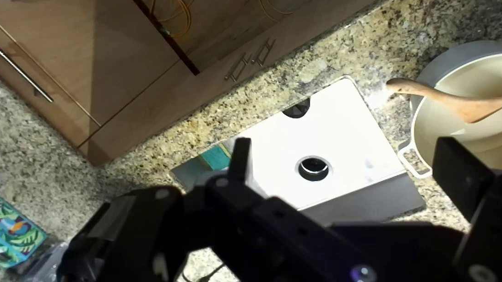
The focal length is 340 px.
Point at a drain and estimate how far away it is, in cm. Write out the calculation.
Pixel: (314, 168)
Opposite edges: (297, 168), (330, 168)
Size in the image = 330 - 297 = 33 px
True size ≈ 9.7 cm
Depth = focal length · true size / size in the image = 340 · 9.7 / 33 = 99.9 cm
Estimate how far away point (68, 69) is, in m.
1.005
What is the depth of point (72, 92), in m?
0.978
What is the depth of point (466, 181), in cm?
13.5
